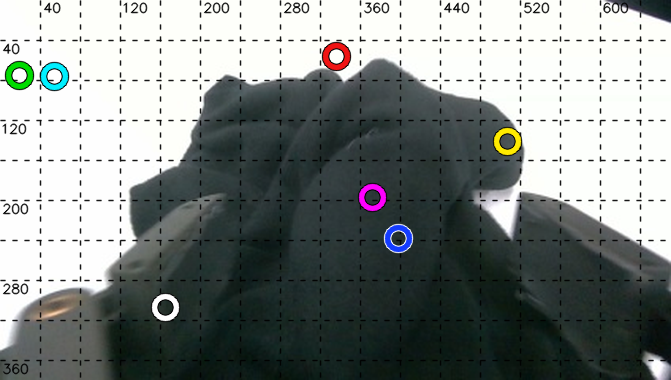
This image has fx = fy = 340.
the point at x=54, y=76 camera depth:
20.2 cm
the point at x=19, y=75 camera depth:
20.0 cm
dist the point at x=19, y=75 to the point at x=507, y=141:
26.8 cm
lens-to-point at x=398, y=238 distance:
7.9 cm
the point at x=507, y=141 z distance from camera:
14.5 cm
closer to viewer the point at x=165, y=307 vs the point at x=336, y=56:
The point at x=165, y=307
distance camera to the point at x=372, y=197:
8.3 cm
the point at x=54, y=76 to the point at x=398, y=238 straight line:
23.3 cm
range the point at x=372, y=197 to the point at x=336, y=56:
18.3 cm
